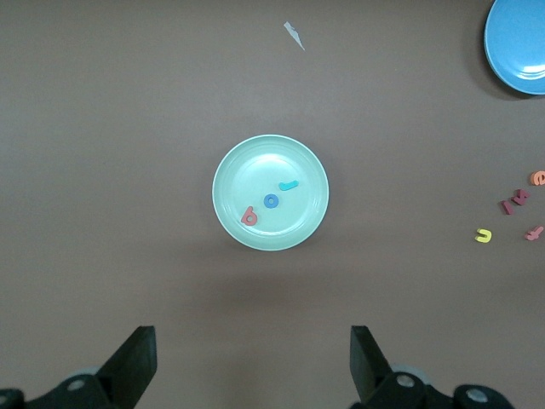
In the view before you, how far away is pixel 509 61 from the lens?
1.829 feet

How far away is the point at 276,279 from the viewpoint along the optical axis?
60.7cm

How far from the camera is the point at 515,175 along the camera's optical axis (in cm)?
58.8

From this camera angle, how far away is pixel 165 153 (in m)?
0.572

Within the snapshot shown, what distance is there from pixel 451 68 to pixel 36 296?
0.846m

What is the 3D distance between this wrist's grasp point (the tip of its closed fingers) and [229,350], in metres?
0.510

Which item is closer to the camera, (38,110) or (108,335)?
(38,110)

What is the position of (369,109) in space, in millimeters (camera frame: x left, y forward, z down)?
(-162, 568, -170)

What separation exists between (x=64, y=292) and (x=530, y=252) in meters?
0.866

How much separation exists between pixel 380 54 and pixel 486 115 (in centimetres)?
21.6

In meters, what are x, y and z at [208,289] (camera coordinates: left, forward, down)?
(0.123, 0.607, 0.149)

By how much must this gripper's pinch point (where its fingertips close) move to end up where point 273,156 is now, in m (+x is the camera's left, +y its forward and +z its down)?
(-0.008, 0.407, -0.152)

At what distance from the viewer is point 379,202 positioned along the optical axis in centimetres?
59.1

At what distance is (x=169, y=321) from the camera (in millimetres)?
614

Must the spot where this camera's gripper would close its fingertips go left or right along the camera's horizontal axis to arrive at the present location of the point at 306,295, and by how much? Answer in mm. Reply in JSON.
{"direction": "right", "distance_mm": 68}

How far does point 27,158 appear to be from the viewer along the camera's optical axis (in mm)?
569

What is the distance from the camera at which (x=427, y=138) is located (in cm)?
57.7

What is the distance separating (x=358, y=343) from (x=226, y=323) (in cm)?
52.3

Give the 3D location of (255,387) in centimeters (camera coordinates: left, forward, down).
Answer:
(3.9, 63.4, 34.6)

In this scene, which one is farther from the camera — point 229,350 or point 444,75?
point 229,350

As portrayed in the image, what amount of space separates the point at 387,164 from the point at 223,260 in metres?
0.340

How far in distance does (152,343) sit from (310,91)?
0.504m

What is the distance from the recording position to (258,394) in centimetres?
63.7

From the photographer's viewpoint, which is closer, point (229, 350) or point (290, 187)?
point (290, 187)

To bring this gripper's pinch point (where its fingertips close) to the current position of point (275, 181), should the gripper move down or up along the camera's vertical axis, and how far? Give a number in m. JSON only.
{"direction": "up", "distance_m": 0.108}
